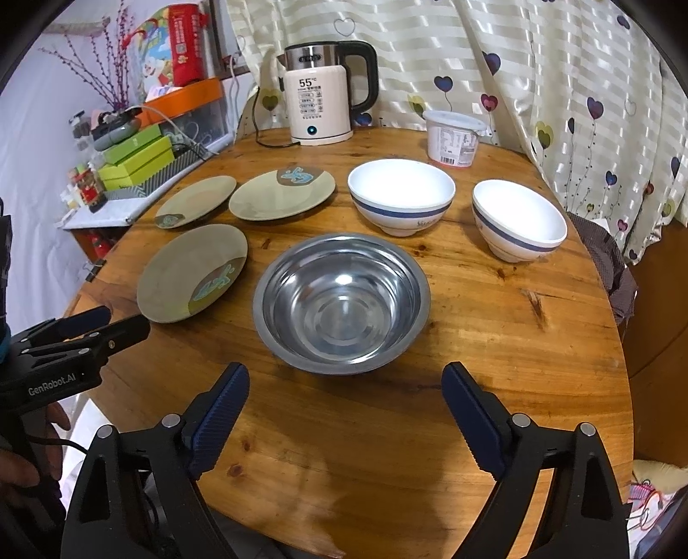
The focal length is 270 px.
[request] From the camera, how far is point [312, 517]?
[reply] 12.3 cm
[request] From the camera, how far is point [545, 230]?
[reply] 22.8 cm
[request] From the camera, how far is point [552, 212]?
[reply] 22.0 cm
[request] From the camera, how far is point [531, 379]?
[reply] 16.8 cm
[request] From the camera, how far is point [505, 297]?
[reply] 22.2 cm
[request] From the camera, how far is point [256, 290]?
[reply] 19.7 cm
